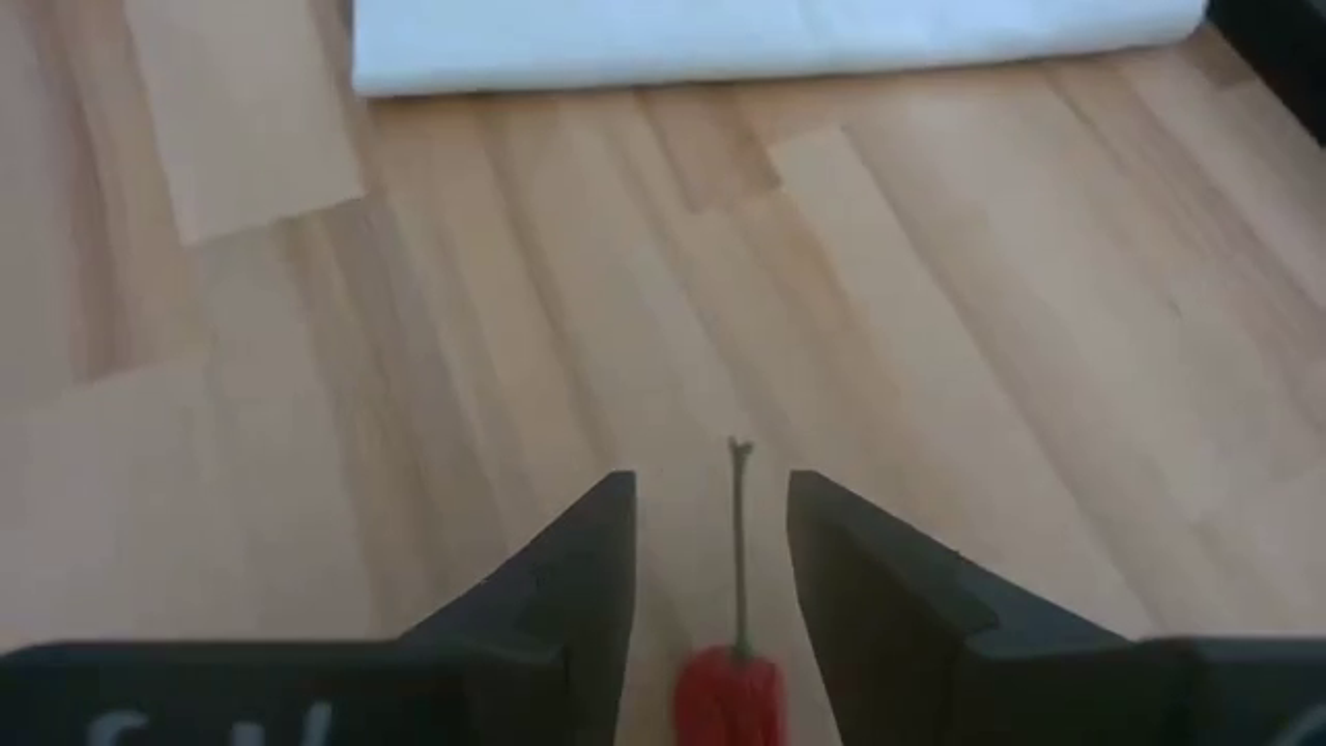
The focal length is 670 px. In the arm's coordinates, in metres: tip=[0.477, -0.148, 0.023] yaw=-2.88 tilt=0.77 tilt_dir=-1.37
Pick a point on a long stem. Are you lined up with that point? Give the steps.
Long stem: at (740, 550)
Where the gripper would land if lowered straight down: (701, 523)
Offset right in the picture ≈ 0.008 m
Offset up in the picture ≈ -0.004 m
Picture right, in the arm's axes = (cos(yaw), sin(yaw)) = (cos(-2.88), sin(-2.88)) = (-0.966, -0.259)
Picture up, in the arm's axes = (-sin(yaw), cos(yaw)) = (0.259, -0.966)
Move = offset right × picture right + offset up × picture up = 0.008 × (-0.966, -0.259) + (-0.004) × (0.259, -0.966) = (-0.009, 0.002) m
Target = tip + move = (0.477, -0.148) + (-0.009, 0.002) = (0.468, -0.146) m
Distance to move = √((-0.009)² + 0.002²) = 0.009 m
Lined up (within 0.02 m)? 0.009 < 0.02, so yes
